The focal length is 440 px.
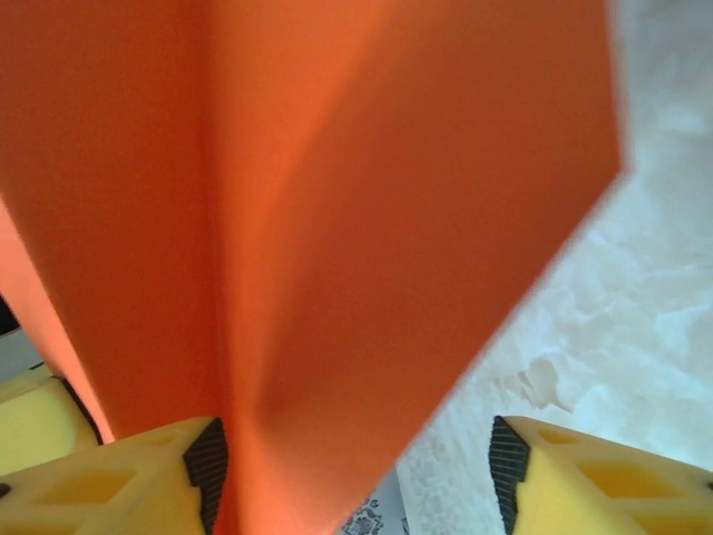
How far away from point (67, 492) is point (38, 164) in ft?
0.188

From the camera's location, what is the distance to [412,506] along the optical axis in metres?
0.641

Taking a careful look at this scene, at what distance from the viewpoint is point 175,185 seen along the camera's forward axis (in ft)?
0.302

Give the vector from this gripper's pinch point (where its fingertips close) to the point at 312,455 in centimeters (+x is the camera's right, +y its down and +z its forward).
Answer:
(-1.0, 0.4, 0.1)

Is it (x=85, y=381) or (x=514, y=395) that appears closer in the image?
(x=85, y=381)

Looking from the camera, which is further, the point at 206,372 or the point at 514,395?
the point at 514,395

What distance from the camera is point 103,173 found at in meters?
0.086

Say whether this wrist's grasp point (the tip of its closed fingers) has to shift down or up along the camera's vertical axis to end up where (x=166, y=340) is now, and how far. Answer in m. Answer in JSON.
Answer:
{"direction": "up", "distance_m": 0.020}

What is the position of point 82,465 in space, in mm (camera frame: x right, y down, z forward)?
(-44, 31, 70)

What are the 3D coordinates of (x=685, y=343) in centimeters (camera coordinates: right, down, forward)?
(10.5, 2.3, 13.8)

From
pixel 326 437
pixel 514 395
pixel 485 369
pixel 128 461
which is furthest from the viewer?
pixel 485 369

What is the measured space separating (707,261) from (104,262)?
15.7 centimetres

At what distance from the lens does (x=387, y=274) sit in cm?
7.9

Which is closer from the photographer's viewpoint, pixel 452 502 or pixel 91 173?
pixel 91 173

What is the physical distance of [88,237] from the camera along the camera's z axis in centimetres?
8.6

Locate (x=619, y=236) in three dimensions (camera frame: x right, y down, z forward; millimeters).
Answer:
(94, -13, 156)

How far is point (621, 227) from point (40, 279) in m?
0.172

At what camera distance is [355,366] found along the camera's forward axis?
0.283ft

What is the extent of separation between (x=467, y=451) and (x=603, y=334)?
0.221 m

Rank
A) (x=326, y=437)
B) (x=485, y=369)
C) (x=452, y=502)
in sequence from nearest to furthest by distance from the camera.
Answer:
(x=326, y=437)
(x=485, y=369)
(x=452, y=502)

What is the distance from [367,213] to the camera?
0.255 ft

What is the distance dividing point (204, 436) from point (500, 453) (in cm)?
5.8

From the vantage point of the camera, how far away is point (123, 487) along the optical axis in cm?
6.5

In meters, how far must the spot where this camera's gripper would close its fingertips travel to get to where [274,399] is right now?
0.020

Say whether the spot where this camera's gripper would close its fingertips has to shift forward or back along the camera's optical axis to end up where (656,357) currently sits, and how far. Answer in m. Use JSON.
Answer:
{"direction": "forward", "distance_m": 0.057}

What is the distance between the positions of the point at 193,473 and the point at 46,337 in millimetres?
53

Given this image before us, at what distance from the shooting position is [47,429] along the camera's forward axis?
3.87 inches
